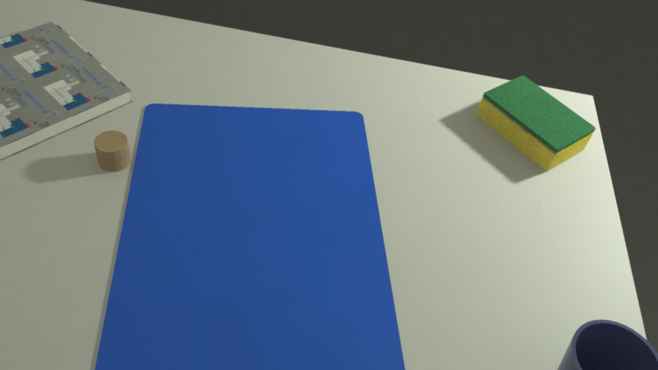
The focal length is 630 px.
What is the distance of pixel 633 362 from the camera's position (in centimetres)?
47.5

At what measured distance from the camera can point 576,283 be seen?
594mm

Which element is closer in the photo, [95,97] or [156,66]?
[95,97]

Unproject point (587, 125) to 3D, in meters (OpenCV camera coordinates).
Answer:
(0.290, -0.066, 0.705)

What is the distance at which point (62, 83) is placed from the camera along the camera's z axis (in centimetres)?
68.0

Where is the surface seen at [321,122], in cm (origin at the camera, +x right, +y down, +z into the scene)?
(-0.9, -7.1, 70.7)

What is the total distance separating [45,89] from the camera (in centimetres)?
66.9

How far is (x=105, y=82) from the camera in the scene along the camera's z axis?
2.259 feet

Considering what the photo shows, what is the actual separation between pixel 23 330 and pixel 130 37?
0.409 m

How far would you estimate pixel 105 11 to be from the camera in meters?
0.809

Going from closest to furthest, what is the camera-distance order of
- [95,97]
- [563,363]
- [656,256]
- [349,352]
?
[563,363] → [349,352] → [95,97] → [656,256]

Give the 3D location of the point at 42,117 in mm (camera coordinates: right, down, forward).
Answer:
(-291, -68, 640)

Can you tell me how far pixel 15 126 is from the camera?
627mm

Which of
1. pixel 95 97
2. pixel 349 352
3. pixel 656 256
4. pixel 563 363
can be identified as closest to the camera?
pixel 563 363

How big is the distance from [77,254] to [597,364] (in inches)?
17.54

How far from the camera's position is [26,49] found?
71.2cm

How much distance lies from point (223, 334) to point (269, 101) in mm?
303

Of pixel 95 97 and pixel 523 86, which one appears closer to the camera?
pixel 95 97

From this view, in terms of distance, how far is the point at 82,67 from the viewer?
70.2cm

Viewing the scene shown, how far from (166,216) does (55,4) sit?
1.293ft

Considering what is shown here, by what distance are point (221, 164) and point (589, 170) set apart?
0.407 meters

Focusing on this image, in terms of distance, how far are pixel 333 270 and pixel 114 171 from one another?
241 mm
